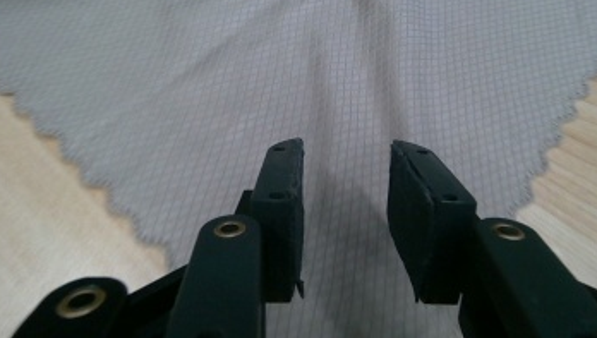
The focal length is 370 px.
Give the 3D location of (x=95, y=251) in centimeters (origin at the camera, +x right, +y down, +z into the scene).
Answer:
(-5.9, 2.4, 11.3)

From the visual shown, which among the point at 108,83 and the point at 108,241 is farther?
the point at 108,83

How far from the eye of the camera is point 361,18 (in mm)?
151

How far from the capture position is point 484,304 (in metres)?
0.062

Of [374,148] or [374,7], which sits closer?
[374,148]

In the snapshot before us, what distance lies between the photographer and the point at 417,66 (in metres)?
0.139

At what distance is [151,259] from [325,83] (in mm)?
82

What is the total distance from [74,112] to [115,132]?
0.062 ft

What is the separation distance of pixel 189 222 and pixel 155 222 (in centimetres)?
1.0

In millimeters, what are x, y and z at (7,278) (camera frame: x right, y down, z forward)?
(-82, 31, 110)

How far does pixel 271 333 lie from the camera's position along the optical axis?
0.332 ft

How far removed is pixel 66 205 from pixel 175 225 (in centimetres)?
3.6

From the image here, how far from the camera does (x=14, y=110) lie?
0.136 meters

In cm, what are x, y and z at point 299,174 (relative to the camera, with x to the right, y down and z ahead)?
(0.0, 0.1, 8.3)

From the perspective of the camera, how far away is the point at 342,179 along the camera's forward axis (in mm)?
120

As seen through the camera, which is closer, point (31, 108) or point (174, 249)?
point (174, 249)

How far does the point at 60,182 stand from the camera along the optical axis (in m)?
0.123

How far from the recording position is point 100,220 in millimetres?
117

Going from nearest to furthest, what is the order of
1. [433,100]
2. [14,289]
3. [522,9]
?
1. [14,289]
2. [433,100]
3. [522,9]

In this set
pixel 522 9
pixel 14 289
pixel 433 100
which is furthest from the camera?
pixel 522 9

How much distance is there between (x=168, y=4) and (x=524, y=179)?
0.153 metres

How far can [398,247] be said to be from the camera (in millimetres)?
86

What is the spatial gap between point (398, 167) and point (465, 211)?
22 millimetres
